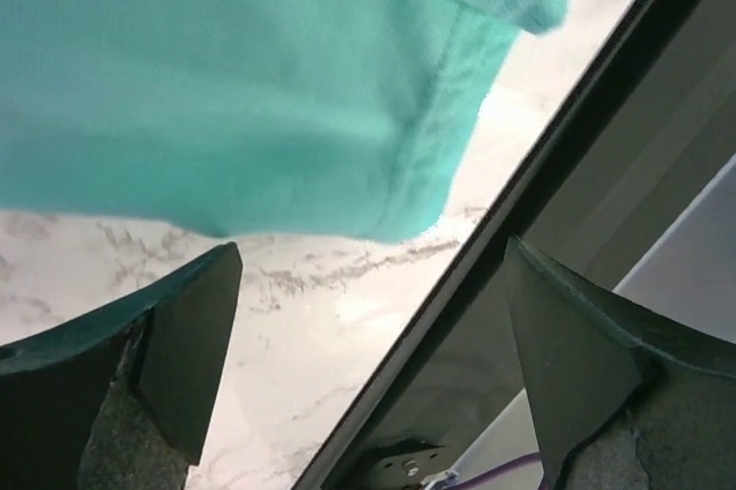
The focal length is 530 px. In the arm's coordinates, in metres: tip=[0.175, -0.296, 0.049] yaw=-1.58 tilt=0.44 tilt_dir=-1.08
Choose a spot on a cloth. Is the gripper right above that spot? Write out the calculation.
Cloth: pixel (219, 47)
Going straight down, the gripper lands at: (322, 169)
Offset right in the picture: about -0.026 m
Offset up in the picture: about 0.049 m
Picture right, in the arm's axes = (cos(yaw), sin(yaw)) = (cos(-1.58), sin(-1.58)) = (-0.009, -1.000)
Picture up, in the arm's axes = (-sin(yaw), cos(yaw)) = (1.000, -0.009)
Move = offset right * picture right + offset up * picture up = -0.026 * (-0.009, -1.000) + 0.049 * (1.000, -0.009) = (0.049, 0.026) m
Target = tip + move = (0.175, -0.296) + (0.049, 0.026) = (0.224, -0.270) m
Distance to move = sqrt(0.049^2 + 0.026^2) = 0.055 m
Lined up (within 0.02 m)? 0.055 >= 0.02, so no
